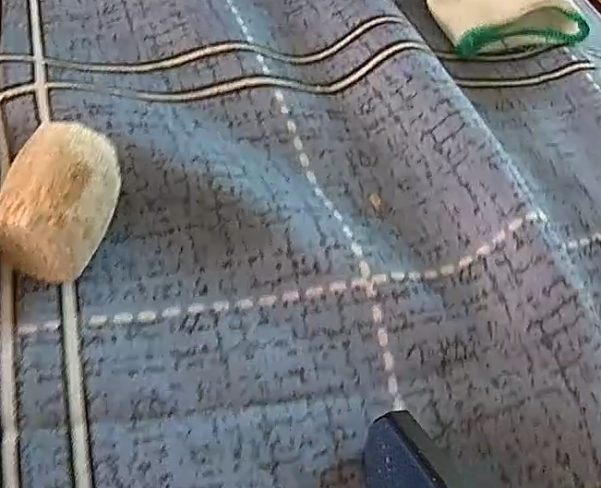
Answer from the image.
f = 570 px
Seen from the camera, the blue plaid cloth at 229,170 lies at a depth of 14.5cm.
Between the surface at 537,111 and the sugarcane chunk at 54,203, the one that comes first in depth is the sugarcane chunk at 54,203.
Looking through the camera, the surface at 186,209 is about 13.6cm away.
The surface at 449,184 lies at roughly 15.4cm from the camera.
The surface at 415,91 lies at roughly 16.9cm from the camera.
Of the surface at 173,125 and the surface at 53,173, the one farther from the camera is the surface at 173,125.
